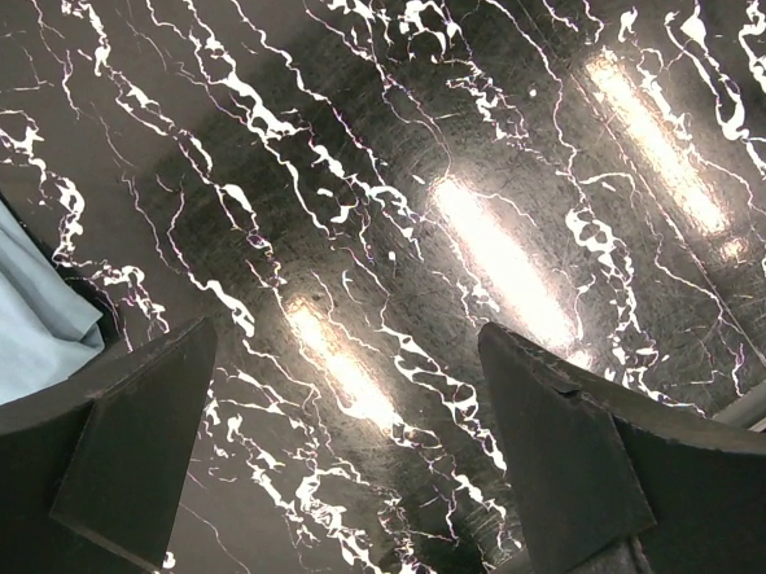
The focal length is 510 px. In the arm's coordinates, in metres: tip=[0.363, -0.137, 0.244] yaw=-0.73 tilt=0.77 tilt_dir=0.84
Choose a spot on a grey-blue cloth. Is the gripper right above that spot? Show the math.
Grey-blue cloth: at (16, 331)
Where the gripper would land: (349, 265)
Offset right in the image ≈ -0.229 m
Offset up in the image ≈ -0.044 m
Image right, in the arm's axes = (cos(yaw), sin(yaw)) = (cos(-0.73), sin(-0.73)) = (0.745, -0.667)
Image up, in the arm's axes = (-sin(yaw), cos(yaw)) = (0.667, 0.745)
Move = offset right × image right + offset up × image up = -0.229 × (0.745, -0.667) + (-0.044) × (0.667, 0.745) = (-0.200, 0.120) m
Goal = tip + move = (0.363, -0.137) + (-0.200, 0.120) = (0.163, -0.017) m
Length of the move = √((-0.200)² + 0.120²) = 0.233 m
Lined up (within 0.02 m)? 0.233 ≥ 0.02, so no
